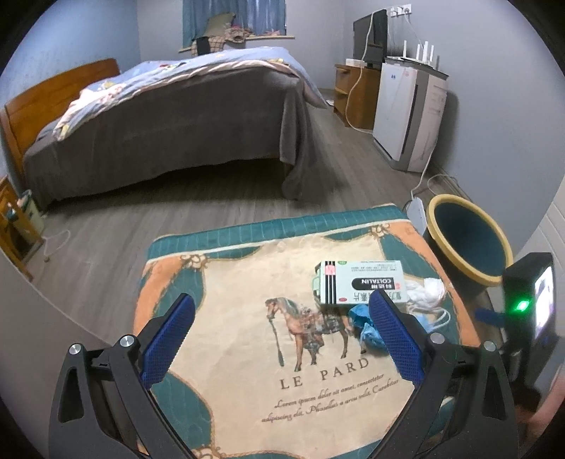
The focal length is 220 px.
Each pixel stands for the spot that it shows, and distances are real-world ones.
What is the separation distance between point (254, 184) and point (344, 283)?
0.701 m

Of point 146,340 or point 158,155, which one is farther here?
point 158,155

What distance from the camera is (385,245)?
352mm

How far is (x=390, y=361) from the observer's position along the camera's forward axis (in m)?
0.222

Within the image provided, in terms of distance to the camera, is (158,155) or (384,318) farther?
(158,155)

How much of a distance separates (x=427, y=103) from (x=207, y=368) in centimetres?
123.5

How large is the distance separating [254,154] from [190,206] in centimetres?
32.6

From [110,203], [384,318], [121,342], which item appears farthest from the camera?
[110,203]

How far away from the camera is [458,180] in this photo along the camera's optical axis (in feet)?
2.663

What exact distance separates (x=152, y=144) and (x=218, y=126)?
30.3 centimetres

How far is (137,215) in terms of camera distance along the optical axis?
2.581ft

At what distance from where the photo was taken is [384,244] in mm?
353

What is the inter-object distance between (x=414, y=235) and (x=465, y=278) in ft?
0.448

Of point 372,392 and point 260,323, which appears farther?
point 260,323

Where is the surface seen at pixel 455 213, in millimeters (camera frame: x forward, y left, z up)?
(431, -447, 51)

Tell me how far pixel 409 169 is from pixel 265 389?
47.68 inches

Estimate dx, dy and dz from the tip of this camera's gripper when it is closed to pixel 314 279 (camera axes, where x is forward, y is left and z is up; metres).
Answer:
(0.179, -0.045, -0.033)

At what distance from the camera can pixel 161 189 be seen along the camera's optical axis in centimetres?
90.4

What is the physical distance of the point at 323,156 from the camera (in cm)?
109.7

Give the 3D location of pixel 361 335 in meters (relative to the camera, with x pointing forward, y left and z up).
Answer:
(0.228, -0.094, -0.123)

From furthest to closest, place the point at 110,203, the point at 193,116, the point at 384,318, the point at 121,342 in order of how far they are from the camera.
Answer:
the point at 110,203
the point at 193,116
the point at 384,318
the point at 121,342

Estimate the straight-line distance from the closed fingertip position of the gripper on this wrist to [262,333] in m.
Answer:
0.166

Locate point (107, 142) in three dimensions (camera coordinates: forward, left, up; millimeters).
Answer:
(669, 787, 407)

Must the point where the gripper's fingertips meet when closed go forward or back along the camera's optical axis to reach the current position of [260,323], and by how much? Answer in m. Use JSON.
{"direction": "forward", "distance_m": 0.142}

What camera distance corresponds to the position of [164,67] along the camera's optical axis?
0.642 m

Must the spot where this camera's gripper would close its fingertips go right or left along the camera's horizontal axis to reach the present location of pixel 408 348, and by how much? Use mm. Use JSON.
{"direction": "right", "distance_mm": 50}

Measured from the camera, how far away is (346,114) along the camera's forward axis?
4.654ft
